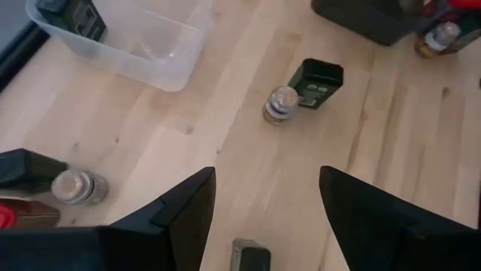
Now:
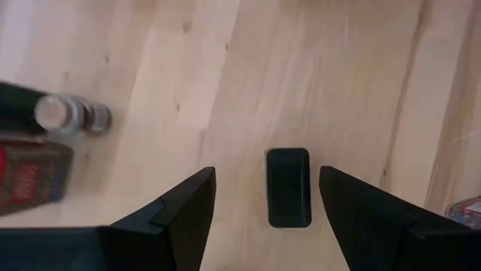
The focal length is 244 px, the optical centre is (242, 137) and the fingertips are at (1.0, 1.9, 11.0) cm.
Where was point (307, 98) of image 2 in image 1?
[270, 204]
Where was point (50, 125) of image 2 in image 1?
[64, 196]
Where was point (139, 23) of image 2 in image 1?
[151, 120]
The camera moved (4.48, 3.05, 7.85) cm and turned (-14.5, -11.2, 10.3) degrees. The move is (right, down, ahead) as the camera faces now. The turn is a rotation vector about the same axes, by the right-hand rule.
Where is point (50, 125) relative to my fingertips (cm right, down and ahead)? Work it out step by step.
Same point in image 1: (64, 196)
Lens distortion: small
With the camera's turn undone = (64, 196) rotated by (14.5, 11.2, -10.3) degrees = (140, 153)
Shift in x = 140 − 50 = 90 px
Pixels from centre = 140 − 242 = -102 px
Depth = (focal length × move right − pixels from centre × move ahead) / shift = (244 × 4.48 − (-102) × 7.85) / 90 = (1093.12 − (-800.7)) / 90 = 1893.82 / 90 = 21.0 cm
Right of the camera ≈ -16.7 cm
Down from the camera ≈ -1.1 cm
Offset = (right, down, depth) − fingertips = (-16.7, -1.1, 21.0) − (1.0, 1.9, 11.0) = (-17.7, -3.0, 10.0) cm
Would closing now pinch that exact spot? no
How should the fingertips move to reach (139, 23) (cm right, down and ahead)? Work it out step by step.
Same point in image 1: (151, 120)
Lens distortion: small
With the camera's turn undone = (151, 120) rotated by (14.5, 11.2, -10.3) degrees = (193, 71)
Shift in x = 193 − 139 = 54 px
Pixels from centre = 193 − 242 = -49 px
Depth = (focal length × move right − pixels from centre × move ahead) / shift = (244 × 4.48 − (-49) × 7.85) / 54 = (1093.12 − (-384.65)) / 54 = 1477.77 / 54 = 27.4 cm
Right of the camera ≈ -11.7 cm
Down from the camera ≈ -12.9 cm
Offset = (right, down, depth) − fingertips = (-11.7, -12.9, 27.4) − (1.0, 1.9, 11.0) = (-12.7, -14.8, 16.4) cm
Would closing now pinch that exact spot? no
